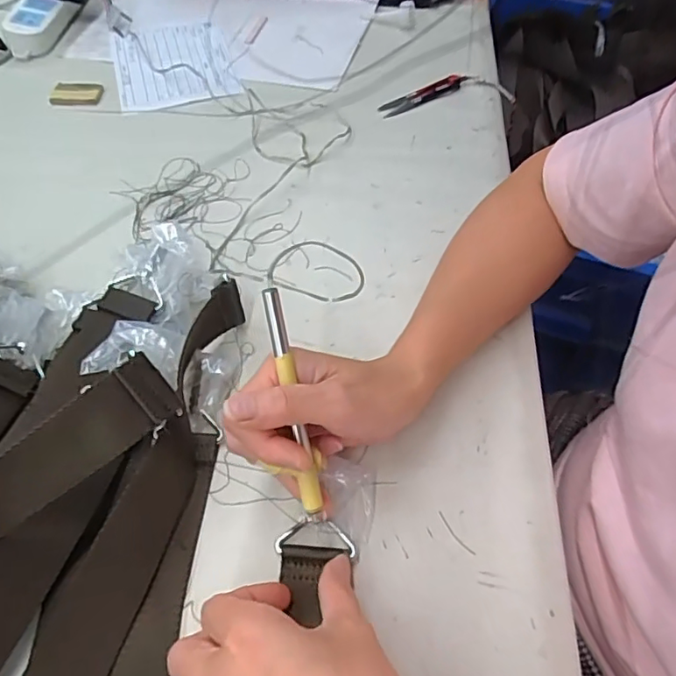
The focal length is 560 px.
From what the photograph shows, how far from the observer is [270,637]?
0.238 meters

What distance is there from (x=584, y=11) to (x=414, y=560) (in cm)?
149.8

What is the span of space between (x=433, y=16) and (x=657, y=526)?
0.736 metres

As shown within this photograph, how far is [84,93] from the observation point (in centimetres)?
65.6

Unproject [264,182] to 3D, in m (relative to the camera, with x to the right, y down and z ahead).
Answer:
(-0.071, -0.152, 0.546)

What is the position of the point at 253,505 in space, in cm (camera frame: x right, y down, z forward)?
(-5.3, 10.5, 35.1)

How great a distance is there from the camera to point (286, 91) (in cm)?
66.2

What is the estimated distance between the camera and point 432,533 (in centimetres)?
33.8

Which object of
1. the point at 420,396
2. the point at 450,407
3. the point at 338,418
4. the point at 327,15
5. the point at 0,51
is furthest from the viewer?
the point at 327,15

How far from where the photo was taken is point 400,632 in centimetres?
30.2

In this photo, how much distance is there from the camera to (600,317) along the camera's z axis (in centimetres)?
95.3

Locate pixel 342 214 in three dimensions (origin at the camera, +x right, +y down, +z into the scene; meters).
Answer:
(0.004, -0.116, 0.522)

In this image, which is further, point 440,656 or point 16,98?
point 16,98

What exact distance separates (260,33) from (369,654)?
2.519ft

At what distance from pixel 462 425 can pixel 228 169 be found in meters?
0.354

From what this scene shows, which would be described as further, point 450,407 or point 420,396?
point 450,407

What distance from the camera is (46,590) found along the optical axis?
31.1 cm

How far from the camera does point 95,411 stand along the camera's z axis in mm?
308

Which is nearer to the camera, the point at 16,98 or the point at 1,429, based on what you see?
the point at 1,429

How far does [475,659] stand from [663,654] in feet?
0.340

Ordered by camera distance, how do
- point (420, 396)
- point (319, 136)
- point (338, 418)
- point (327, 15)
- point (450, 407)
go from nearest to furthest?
point (338, 418) → point (420, 396) → point (450, 407) → point (319, 136) → point (327, 15)

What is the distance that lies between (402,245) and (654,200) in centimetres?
20.8

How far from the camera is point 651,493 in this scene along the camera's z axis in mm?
320
